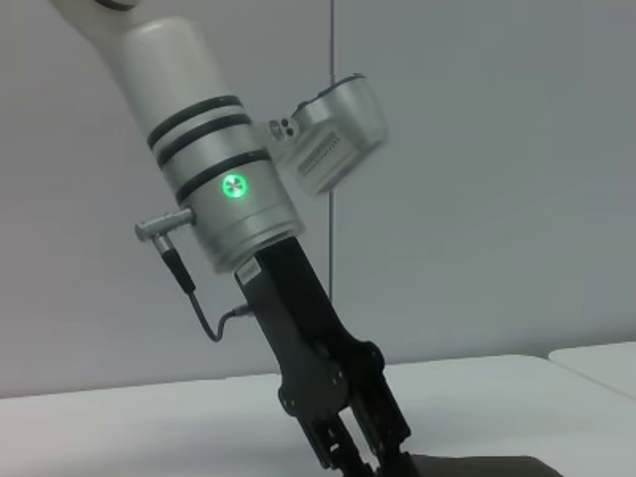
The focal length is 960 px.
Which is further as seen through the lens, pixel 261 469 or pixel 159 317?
pixel 159 317

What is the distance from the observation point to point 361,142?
0.58 meters

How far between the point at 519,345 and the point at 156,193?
38.4cm

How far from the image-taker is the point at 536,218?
92.4 centimetres

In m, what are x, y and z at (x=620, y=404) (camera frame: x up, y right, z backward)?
(-0.133, 0.242, -0.755)

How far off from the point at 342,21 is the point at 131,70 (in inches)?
12.62

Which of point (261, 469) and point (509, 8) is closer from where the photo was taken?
point (261, 469)

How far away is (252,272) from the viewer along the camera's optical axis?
1.800 feet

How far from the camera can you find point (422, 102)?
86.8cm

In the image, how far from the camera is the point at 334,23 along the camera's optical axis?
83.1 cm

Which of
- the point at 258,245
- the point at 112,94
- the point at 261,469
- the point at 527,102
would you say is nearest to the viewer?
the point at 258,245

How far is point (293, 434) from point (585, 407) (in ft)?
0.78

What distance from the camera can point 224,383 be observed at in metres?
0.82

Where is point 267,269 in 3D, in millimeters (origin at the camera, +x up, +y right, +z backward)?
(-17, -28, -544)

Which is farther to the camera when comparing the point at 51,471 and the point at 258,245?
the point at 51,471

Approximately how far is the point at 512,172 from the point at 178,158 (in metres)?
0.45

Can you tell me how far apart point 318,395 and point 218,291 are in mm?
295

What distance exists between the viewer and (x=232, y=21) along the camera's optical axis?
0.80 meters

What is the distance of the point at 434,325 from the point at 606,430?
0.24 m

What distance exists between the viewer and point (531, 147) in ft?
2.99

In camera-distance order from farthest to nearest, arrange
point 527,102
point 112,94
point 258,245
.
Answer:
point 527,102 → point 112,94 → point 258,245

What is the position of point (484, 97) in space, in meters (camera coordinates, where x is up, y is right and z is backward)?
(0.131, 0.154, -0.887)

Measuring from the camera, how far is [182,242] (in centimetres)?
81.3
